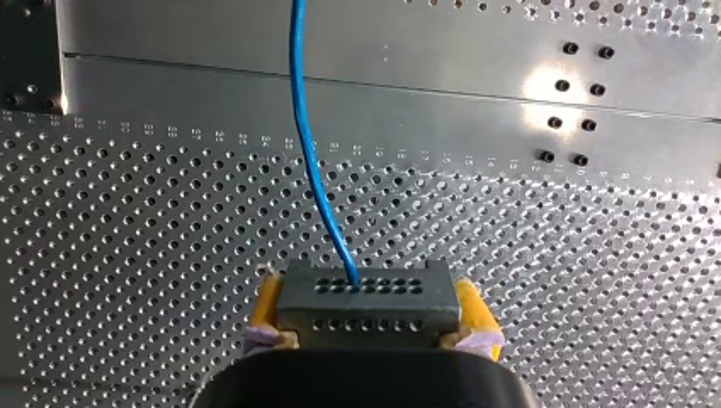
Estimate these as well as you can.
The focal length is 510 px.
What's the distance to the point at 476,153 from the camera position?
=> around 45.0 centimetres
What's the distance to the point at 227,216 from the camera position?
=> around 46.7 centimetres
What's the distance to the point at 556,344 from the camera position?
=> around 51.1 centimetres
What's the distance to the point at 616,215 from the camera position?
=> around 46.9 centimetres
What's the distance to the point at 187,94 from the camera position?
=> around 43.3 centimetres
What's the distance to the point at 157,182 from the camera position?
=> around 45.7 centimetres
